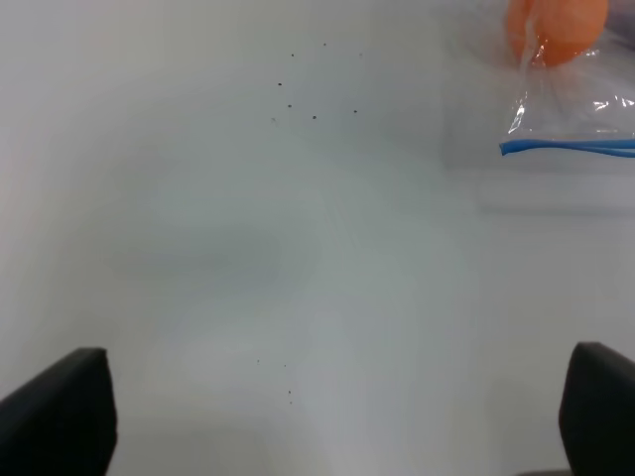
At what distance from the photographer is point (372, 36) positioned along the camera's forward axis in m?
0.545

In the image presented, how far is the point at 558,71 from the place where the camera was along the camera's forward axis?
1.697 feet

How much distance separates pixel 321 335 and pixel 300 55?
274 mm

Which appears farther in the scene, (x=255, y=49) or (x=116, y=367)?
(x=255, y=49)

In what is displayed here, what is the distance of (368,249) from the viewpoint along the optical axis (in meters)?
0.407

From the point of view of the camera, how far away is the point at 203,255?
1.329ft

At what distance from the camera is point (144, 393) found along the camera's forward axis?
34.8cm

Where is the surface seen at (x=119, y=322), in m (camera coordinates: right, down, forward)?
(-0.126, 0.050, 0.376)

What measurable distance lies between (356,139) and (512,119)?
126mm

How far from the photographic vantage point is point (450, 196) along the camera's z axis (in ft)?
1.424

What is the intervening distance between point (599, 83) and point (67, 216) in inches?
17.07

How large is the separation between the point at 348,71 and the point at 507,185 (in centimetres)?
17.2

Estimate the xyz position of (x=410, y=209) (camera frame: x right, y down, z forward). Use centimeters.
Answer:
(6.2, -2.3, 42.7)

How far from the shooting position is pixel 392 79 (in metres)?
0.511

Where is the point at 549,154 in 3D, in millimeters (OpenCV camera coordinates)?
(171, -66, 459)

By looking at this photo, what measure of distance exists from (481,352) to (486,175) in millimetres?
146

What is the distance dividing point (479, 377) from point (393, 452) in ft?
0.225

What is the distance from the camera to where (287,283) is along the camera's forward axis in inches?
15.41

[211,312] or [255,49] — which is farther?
[255,49]

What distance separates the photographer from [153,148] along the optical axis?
0.464m
